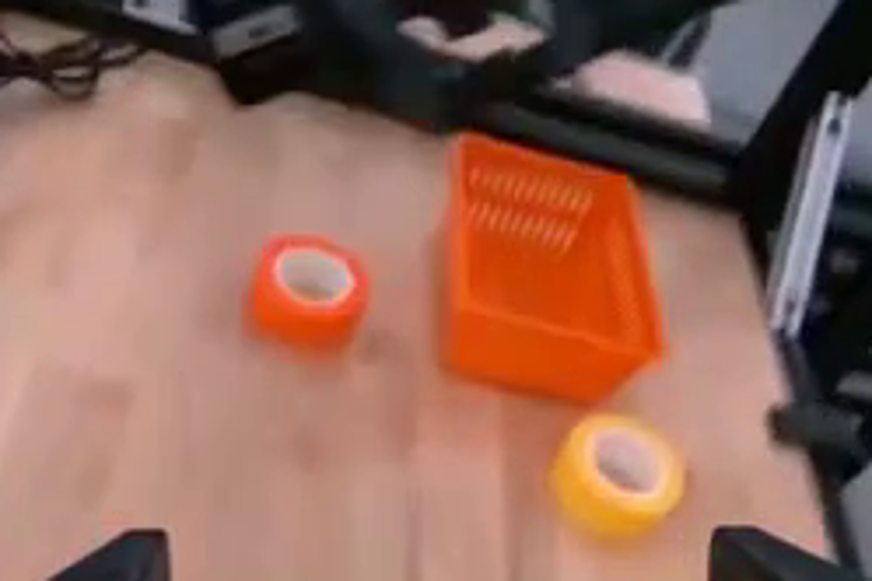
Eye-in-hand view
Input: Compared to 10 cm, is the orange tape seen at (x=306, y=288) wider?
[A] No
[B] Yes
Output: A
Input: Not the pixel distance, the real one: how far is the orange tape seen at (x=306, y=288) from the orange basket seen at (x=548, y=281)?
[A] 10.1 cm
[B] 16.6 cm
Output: B
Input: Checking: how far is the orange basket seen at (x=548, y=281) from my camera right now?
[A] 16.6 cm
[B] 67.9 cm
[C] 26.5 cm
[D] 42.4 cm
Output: B
